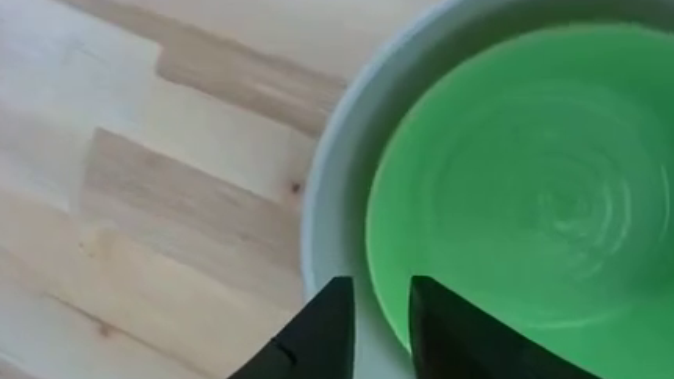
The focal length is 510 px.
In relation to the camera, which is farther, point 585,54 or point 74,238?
point 74,238

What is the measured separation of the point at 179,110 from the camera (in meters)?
0.216

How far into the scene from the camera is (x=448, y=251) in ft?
0.630

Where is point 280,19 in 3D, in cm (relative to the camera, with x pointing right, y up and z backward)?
(-2.2, 6.6, -20.3)

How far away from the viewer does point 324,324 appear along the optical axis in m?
0.079

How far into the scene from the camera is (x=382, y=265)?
176 mm

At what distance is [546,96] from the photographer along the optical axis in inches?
6.95

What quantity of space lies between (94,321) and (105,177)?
0.070 m

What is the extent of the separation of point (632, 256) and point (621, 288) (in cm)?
1.3

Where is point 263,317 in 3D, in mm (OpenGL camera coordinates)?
(-32, -56, -222)

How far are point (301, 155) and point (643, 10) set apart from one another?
12.6 centimetres

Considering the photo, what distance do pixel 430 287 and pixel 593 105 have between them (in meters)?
0.115

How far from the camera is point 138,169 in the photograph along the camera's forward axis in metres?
0.223

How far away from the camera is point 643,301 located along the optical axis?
0.590 feet

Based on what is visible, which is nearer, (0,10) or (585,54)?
(585,54)

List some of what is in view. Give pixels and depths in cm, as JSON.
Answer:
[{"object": "pale grey-white plastic bowl", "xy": [343, 174], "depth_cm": 16.1}]

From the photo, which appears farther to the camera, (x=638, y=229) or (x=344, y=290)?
(x=638, y=229)

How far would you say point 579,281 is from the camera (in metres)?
0.186
